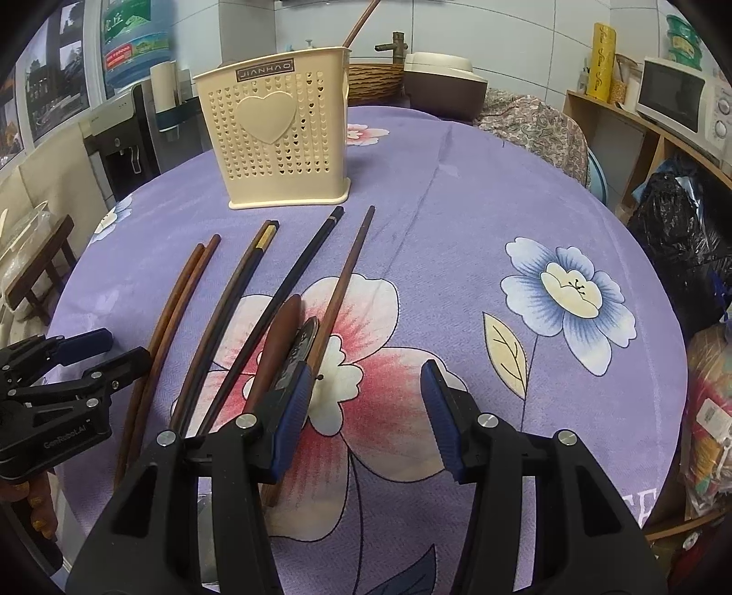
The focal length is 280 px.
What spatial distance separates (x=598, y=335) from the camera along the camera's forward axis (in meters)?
0.156

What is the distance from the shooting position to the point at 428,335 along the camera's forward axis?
0.165 meters

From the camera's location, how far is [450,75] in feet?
1.686

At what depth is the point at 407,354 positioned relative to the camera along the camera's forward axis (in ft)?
0.512

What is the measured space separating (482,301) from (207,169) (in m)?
0.436

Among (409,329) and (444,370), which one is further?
(409,329)

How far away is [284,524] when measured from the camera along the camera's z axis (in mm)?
92

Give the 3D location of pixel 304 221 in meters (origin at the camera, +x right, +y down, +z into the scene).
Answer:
(-0.056, -0.067, 0.247)

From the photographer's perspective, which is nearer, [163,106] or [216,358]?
[216,358]

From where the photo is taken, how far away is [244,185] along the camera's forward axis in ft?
0.835

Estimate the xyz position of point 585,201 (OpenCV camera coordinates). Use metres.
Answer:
(0.322, -0.138, 0.302)

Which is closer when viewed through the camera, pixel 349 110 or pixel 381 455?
pixel 381 455

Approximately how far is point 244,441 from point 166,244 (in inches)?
10.16

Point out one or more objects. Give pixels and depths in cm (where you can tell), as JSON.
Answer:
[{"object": "brown handle", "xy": [279, 347], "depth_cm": 15.2}, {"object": "gold band", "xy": [266, 237]}, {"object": "brown stick", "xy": [361, 20]}, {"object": "single black chopstick", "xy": [293, 279], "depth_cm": 19.5}]

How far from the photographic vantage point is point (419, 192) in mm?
285

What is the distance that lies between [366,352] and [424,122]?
21.17 inches

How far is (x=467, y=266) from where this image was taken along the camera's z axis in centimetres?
20.6

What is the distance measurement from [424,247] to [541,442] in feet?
0.578
